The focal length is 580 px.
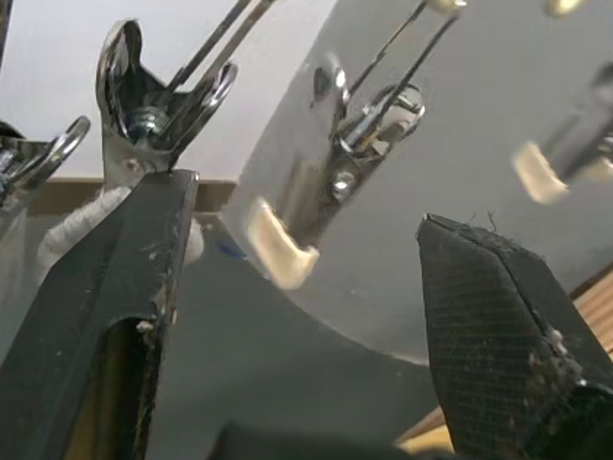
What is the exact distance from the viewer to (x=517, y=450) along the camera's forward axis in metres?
0.072

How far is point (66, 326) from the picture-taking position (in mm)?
62

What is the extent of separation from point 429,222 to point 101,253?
59 millimetres

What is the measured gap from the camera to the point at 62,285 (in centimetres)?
6.8

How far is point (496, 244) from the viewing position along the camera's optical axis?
0.283ft

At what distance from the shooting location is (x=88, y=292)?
2.59 inches

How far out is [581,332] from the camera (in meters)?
0.072

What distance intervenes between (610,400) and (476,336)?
2.1 centimetres

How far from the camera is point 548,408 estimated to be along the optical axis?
0.223 ft

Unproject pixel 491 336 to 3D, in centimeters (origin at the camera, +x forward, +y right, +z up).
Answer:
(8.0, 2.5, -1.4)

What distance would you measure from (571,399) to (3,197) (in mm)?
108

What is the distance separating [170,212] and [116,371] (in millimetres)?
24

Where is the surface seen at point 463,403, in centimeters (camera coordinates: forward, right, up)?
(8.5, 2.2, -2.5)

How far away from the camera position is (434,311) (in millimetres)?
97

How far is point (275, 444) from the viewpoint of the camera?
4.5cm

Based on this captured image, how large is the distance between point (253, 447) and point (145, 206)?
47mm

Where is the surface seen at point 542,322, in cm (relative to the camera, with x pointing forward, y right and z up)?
(7.2, 2.9, -1.1)
